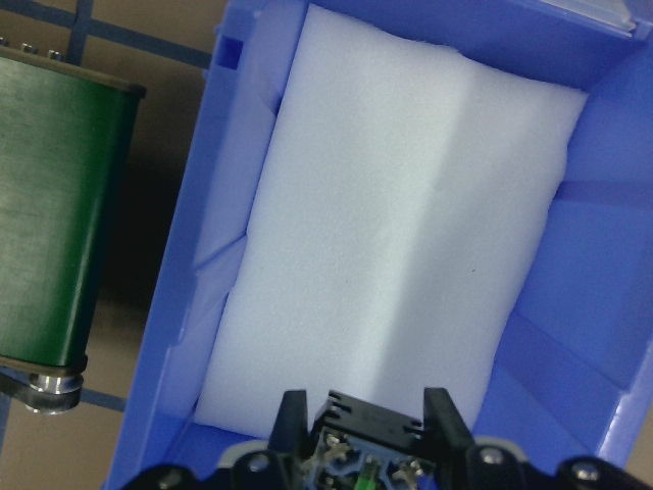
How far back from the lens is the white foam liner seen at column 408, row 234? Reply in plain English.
Close to 29.0 centimetres.

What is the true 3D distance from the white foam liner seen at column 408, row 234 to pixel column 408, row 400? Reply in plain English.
Approximately 10.6 centimetres.

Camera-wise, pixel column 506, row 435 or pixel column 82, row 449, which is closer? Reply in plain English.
It's pixel column 506, row 435.

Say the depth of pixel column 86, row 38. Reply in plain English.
29.8 centimetres or so.

